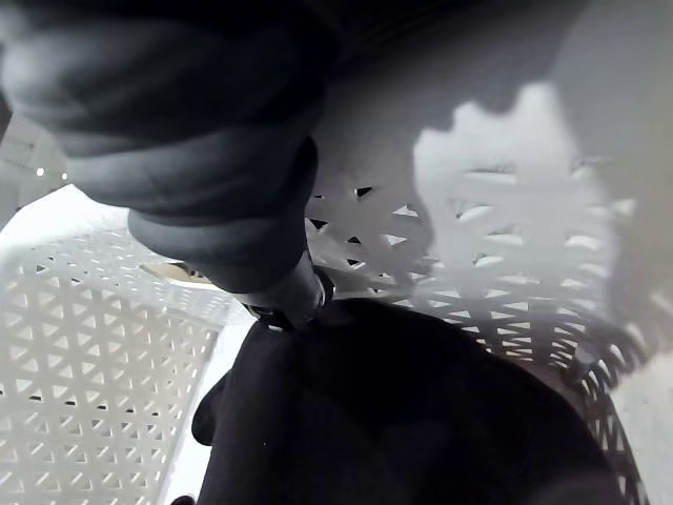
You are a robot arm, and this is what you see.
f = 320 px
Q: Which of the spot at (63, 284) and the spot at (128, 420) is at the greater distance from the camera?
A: the spot at (128, 420)
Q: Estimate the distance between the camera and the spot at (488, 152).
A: approximately 6.2cm
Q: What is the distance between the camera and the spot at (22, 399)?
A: approximately 19.4cm
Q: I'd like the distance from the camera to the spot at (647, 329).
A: approximately 10.2cm
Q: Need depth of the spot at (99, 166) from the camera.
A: approximately 4.9cm
